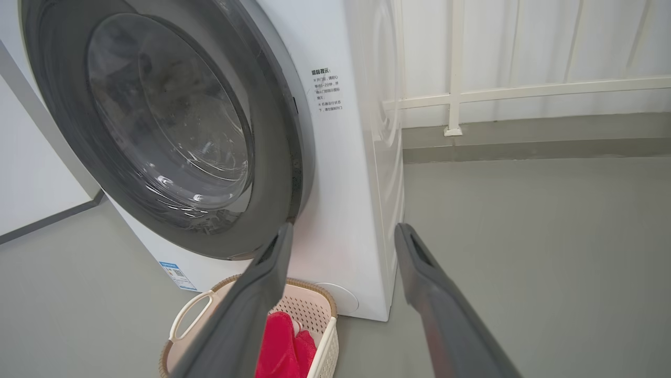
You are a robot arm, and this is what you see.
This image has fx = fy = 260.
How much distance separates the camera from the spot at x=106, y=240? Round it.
Approximately 46in.
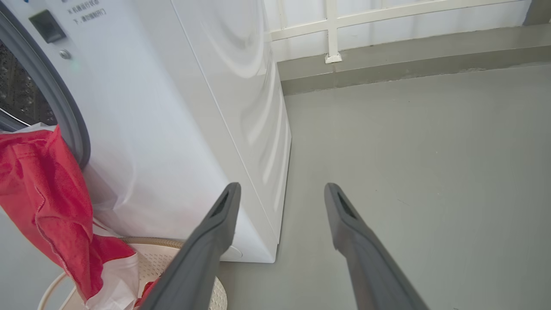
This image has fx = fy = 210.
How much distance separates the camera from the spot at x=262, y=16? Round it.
Approximately 19in.
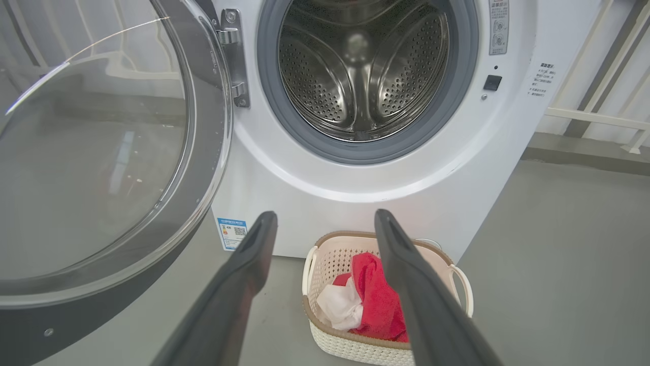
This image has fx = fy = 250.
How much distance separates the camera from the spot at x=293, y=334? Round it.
Approximately 20in.
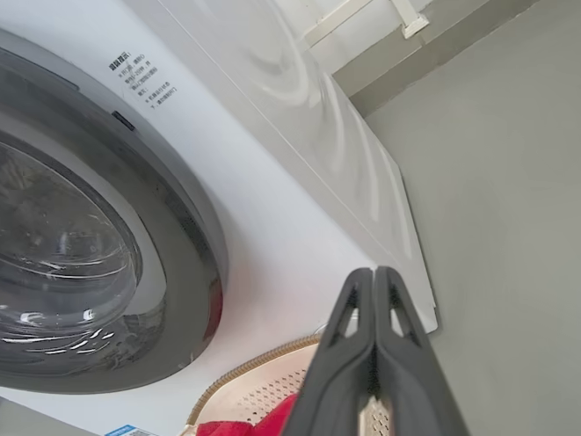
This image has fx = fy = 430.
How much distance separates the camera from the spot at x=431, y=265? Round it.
Approximately 28in.
